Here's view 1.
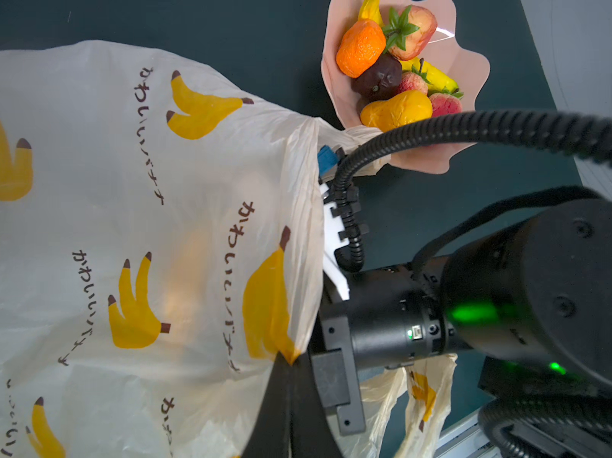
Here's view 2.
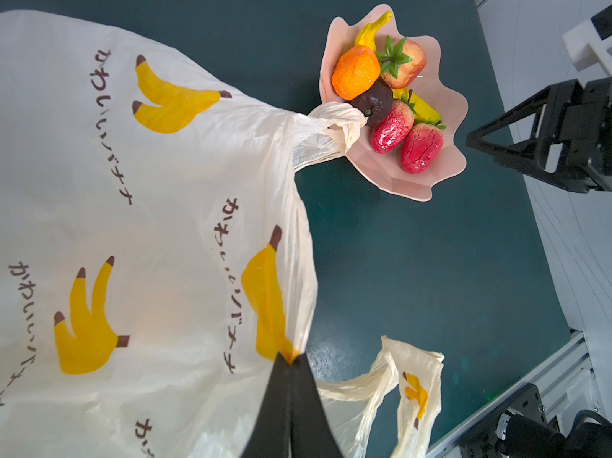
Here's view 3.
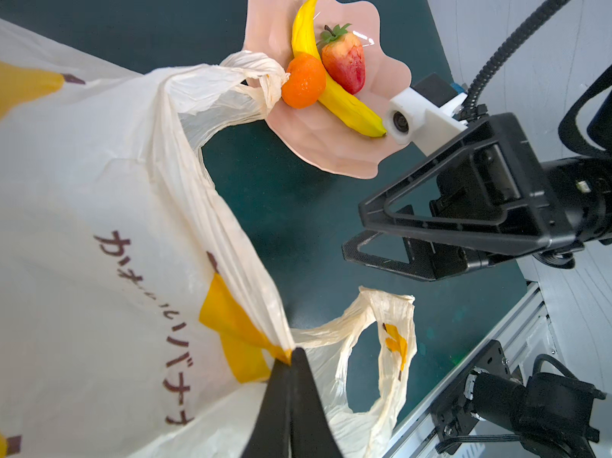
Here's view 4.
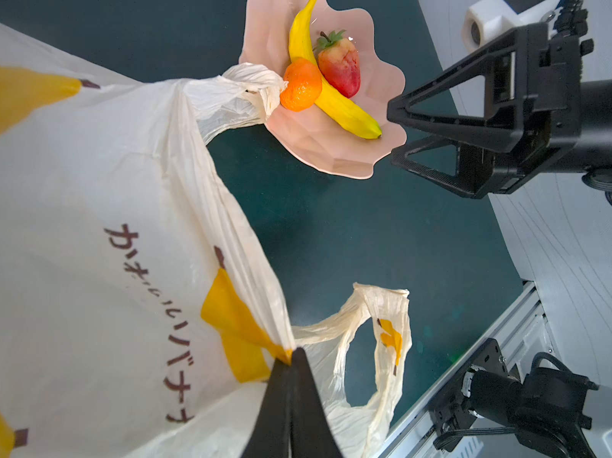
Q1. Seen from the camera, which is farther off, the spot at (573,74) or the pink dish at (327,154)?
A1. Of the two, the spot at (573,74) and the pink dish at (327,154), the farther is the pink dish at (327,154).

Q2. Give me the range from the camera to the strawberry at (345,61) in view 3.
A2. From where the picture was taken, the strawberry at (345,61) in view 3 is about 33.3 centimetres away.

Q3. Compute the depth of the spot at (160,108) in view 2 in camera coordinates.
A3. The estimated depth of the spot at (160,108) in view 2 from the camera is 13.4 centimetres.

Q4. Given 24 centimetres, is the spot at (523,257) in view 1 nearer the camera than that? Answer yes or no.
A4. Yes

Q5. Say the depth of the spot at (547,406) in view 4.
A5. The spot at (547,406) in view 4 is at a depth of 34.4 centimetres.

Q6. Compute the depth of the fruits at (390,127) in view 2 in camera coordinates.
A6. The depth of the fruits at (390,127) in view 2 is 36.8 centimetres.

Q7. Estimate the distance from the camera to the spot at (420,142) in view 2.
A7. The depth of the spot at (420,142) in view 2 is 37.0 centimetres.

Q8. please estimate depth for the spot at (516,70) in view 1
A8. The picture puts the spot at (516,70) in view 1 at a depth of 50.9 centimetres.

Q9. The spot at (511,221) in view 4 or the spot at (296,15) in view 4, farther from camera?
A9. Between the spot at (511,221) in view 4 and the spot at (296,15) in view 4, the one lying at greater depth is the spot at (511,221) in view 4.

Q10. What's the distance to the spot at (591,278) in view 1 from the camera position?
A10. Along the camera's viewing axis, the spot at (591,278) in view 1 is 9.2 centimetres out.

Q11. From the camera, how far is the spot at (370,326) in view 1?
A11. The estimated depth of the spot at (370,326) in view 1 from the camera is 14.3 centimetres.

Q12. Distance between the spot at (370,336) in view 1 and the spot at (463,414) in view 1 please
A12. The straight-line distance between the spot at (370,336) in view 1 and the spot at (463,414) in view 1 is 35.5 centimetres.

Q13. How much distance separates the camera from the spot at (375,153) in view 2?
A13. From the look of it, the spot at (375,153) in view 2 is 38.9 centimetres from the camera.

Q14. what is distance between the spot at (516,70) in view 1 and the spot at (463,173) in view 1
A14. The spot at (516,70) in view 1 and the spot at (463,173) in view 1 sit about 25.3 centimetres from each other.

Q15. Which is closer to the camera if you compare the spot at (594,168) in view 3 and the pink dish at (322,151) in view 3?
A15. Comparing the spot at (594,168) in view 3 with the pink dish at (322,151) in view 3, the nearer to the camera is the spot at (594,168) in view 3.

